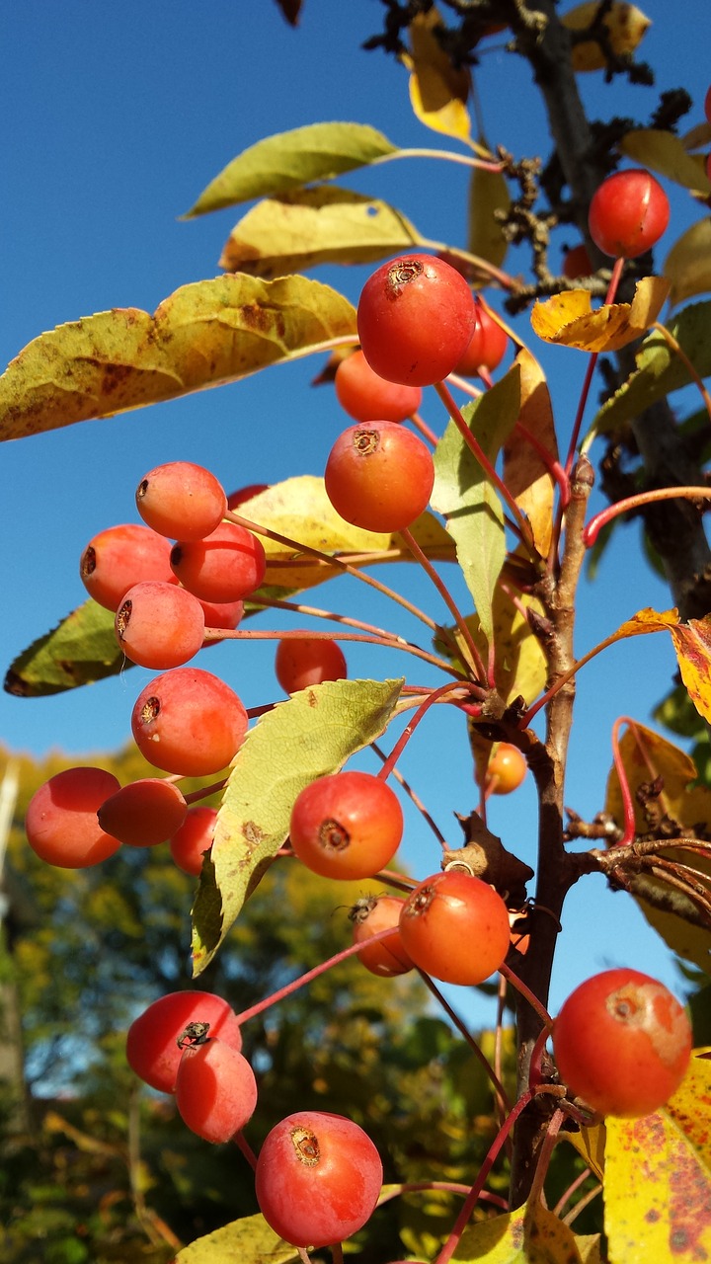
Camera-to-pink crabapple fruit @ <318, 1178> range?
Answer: 14.5 cm
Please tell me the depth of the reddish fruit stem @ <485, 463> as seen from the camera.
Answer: 18.4 cm
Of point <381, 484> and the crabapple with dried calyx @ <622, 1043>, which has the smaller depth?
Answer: The crabapple with dried calyx @ <622, 1043>
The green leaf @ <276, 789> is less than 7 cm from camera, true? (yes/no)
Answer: No
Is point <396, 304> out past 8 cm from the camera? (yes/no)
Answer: Yes
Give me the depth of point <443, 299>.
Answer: 16.0 cm
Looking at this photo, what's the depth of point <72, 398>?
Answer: 17.9 cm
